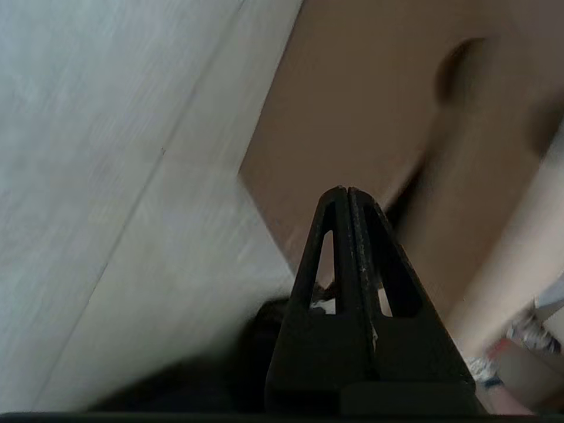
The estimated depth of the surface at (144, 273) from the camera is 33.1 cm.
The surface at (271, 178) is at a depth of 25.9 cm.
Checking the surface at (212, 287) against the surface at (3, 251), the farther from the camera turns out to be the surface at (212, 287).
